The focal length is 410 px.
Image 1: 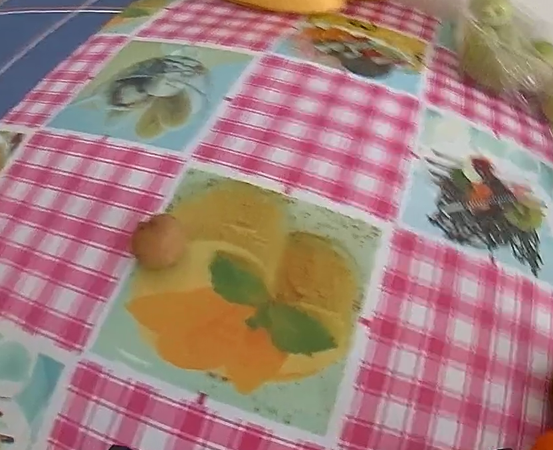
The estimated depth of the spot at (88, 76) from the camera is 287 millimeters.
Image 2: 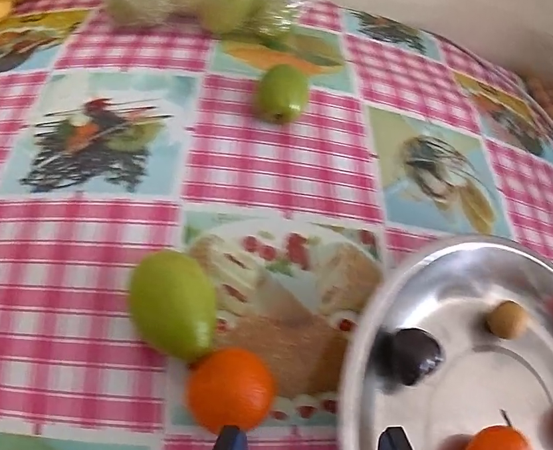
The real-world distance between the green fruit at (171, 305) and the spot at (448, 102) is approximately 321 millimeters.
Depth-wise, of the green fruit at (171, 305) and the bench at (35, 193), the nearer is the green fruit.
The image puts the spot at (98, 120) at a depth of 253 millimeters.
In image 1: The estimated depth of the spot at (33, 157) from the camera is 237 millimeters.
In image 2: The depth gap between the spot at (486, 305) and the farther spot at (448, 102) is 123 millimeters.
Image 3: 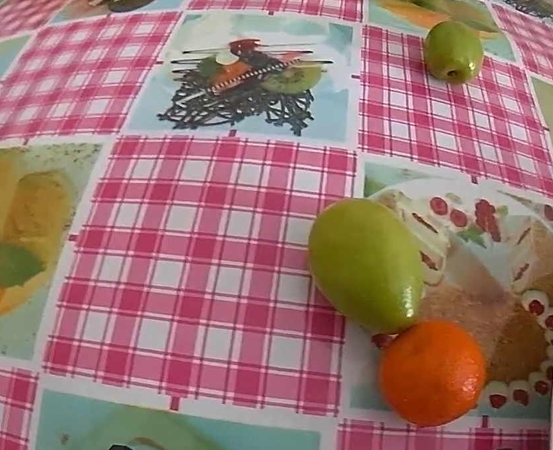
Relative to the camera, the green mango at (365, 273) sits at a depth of 130 millimeters.
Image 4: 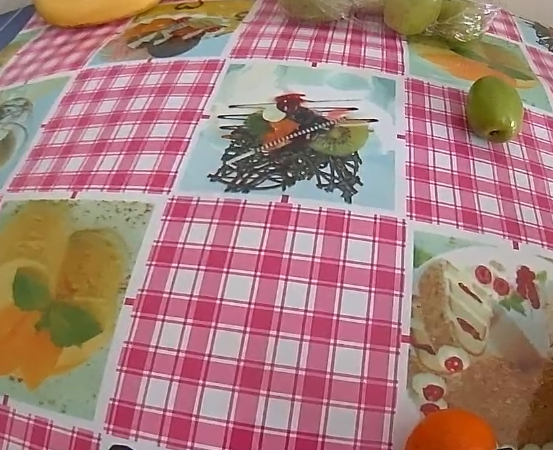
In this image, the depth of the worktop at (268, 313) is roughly 175 millimeters.
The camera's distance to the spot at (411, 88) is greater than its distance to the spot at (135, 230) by 55 millimeters.
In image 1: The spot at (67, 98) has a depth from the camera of 272 millimeters.
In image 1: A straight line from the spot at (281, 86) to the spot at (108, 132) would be 120 millimeters long.
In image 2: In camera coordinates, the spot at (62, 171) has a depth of 225 millimeters.
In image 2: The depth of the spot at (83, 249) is 200 millimeters.
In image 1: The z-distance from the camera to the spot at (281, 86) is 282 millimeters.
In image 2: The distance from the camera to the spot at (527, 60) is 456 millimeters.
